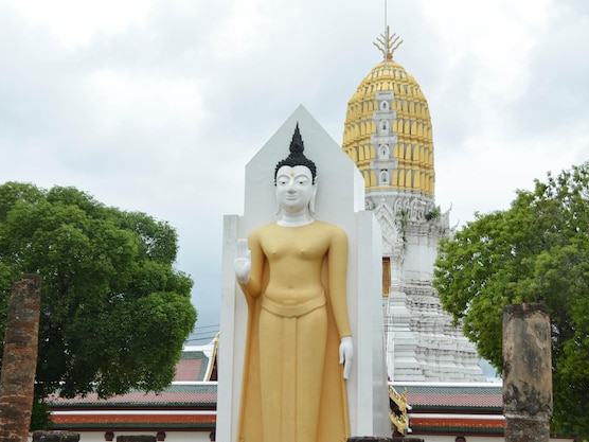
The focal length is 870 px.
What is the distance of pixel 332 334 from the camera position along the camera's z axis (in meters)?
13.0

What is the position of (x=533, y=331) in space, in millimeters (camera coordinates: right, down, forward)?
(3349, 1544, 12238)

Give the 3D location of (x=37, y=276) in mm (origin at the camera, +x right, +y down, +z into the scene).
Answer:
(-4775, 1024, 16240)

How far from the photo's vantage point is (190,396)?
30.8 meters

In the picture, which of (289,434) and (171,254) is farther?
(171,254)

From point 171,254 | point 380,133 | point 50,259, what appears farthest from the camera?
point 380,133

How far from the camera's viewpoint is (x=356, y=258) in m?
13.1

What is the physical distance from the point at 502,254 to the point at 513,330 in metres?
9.67

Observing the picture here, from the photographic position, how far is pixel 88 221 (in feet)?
69.0

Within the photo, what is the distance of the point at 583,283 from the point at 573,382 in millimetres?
2428

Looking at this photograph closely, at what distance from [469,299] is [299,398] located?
1088cm

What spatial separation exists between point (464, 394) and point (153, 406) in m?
10.7

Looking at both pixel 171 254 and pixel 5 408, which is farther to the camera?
pixel 171 254

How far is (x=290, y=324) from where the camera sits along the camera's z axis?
1284 centimetres

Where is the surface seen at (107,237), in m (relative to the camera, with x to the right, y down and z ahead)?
(-4.49, 0.41, 20.96)

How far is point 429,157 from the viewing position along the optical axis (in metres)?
51.8

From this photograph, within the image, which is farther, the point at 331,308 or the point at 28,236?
the point at 28,236

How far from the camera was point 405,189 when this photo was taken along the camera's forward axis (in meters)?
50.3

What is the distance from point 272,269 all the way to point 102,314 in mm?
9304

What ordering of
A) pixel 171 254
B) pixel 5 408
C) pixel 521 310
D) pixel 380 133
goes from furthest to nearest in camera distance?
pixel 380 133 → pixel 171 254 → pixel 5 408 → pixel 521 310

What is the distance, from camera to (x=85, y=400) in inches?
1193

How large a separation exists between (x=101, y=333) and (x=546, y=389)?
11.8 metres

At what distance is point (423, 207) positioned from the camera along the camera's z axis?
1985 inches
